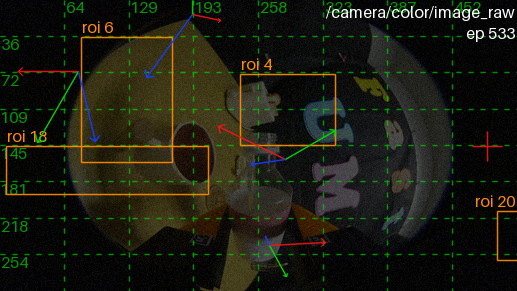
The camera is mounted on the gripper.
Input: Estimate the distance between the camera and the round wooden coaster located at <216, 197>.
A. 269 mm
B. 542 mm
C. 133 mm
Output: A
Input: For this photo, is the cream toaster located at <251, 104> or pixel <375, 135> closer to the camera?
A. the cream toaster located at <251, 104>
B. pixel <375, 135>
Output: A
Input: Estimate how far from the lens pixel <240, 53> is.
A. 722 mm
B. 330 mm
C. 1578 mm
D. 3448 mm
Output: A
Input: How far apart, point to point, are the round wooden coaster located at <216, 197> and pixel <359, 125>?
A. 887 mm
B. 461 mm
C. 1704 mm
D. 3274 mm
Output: A
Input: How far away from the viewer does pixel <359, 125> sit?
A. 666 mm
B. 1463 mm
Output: A
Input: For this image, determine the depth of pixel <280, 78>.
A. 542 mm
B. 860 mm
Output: B
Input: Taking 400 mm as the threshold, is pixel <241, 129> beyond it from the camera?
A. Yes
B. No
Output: A
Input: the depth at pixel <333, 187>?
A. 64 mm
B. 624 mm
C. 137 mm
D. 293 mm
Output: B
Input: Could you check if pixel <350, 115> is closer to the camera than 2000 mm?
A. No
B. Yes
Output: B
